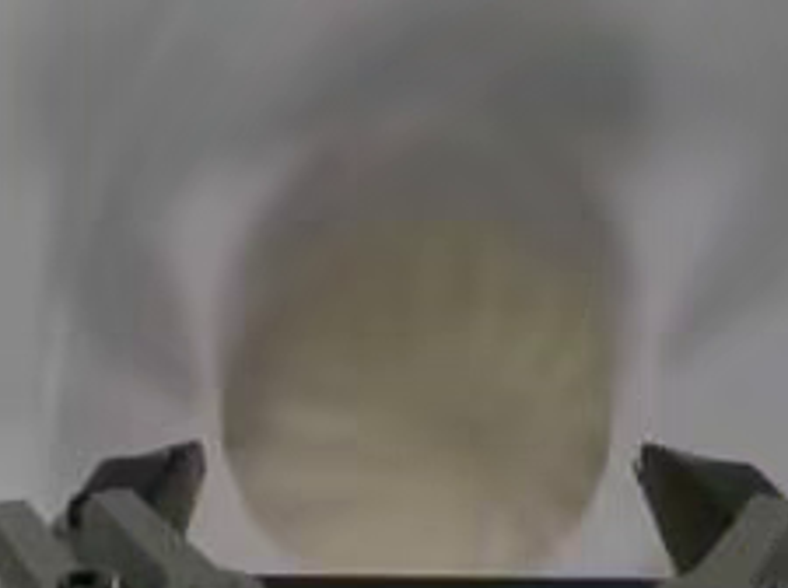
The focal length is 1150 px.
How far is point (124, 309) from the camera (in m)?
0.237
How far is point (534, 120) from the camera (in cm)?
24.7
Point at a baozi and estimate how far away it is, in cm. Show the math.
Position in the image: (418, 372)
Edges: (230, 338), (622, 356)
Size in pixels = sqrt((622 - 230)**2 + (356 - 338)**2) = 392 px
Physical size ~ 8.6 cm
Depth = focal length * physical size / size in pixels = 1150 * 8.6 / 392 = 25.2 cm
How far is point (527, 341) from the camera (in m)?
0.251
